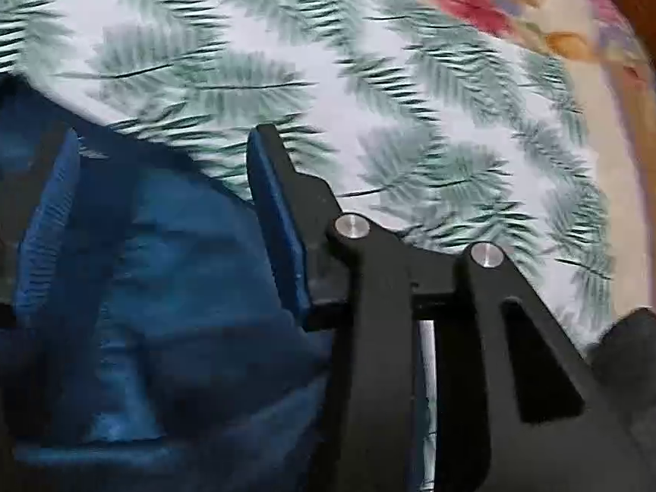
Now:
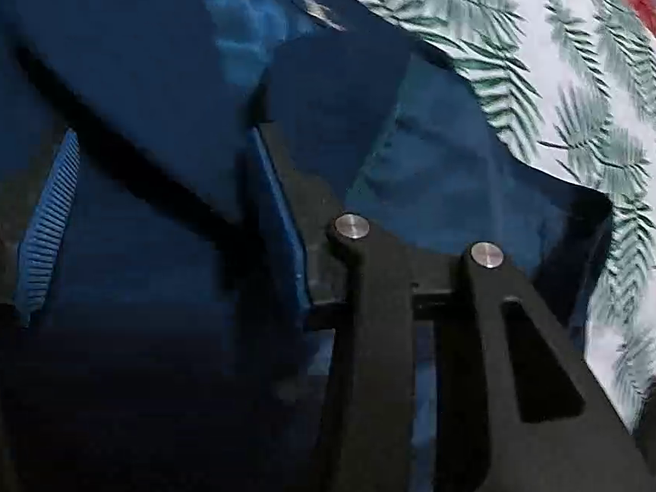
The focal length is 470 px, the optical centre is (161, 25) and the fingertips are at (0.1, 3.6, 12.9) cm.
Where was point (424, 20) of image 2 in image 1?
[184, 121]
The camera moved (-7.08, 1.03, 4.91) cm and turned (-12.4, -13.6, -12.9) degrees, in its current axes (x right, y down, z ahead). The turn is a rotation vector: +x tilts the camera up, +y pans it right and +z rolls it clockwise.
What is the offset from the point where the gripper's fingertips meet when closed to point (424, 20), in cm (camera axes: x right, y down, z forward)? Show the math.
Match in image 1: (184, 121)
Lens distortion: too large to triangulate
Depth ≈ 23.0 cm
Right of the camera ≈ 14.5 cm
Down from the camera ≈ -0.3 cm
From the fingertips = (right, down, depth) − fingertips = (14.5, -0.3, 23.0) − (0.1, 3.6, 12.9) = (14.4, -3.9, 10.1) cm
Between the fingers? no
